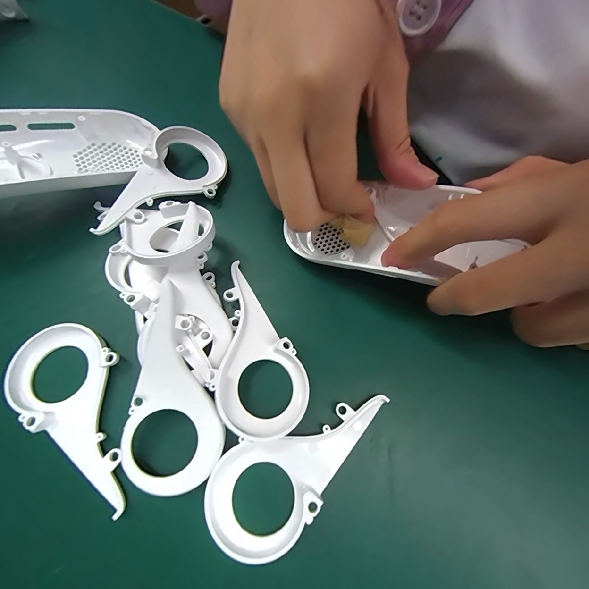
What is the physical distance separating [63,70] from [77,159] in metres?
0.196

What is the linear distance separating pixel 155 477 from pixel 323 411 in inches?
3.23

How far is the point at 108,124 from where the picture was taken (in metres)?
0.182

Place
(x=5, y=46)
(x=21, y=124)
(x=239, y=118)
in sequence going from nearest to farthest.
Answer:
(x=239, y=118) → (x=21, y=124) → (x=5, y=46)

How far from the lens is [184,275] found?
144 mm

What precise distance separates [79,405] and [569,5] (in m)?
0.282

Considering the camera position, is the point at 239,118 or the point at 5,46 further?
the point at 5,46

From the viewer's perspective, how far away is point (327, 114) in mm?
100

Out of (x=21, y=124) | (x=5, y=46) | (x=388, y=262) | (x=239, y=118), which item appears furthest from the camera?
(x=5, y=46)

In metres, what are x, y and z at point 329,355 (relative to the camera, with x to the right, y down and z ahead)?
(0.020, 0.035, 0.162)

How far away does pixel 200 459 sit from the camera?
0.126 meters

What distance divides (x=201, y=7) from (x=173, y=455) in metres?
0.331

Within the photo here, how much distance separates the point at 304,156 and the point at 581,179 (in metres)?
0.088

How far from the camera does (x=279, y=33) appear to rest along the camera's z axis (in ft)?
0.332

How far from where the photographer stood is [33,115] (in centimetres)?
16.2

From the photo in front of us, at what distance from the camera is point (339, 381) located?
154 mm

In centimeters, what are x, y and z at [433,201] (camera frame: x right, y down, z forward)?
(7.6, -5.1, 15.3)

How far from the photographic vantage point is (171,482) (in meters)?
0.123

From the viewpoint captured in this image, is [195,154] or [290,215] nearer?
[290,215]

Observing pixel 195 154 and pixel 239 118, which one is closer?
pixel 239 118

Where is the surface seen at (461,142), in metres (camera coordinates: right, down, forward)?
(0.101, -0.092, 0.169)

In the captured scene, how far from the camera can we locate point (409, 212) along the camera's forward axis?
0.522 feet

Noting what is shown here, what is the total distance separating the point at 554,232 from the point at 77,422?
0.207m
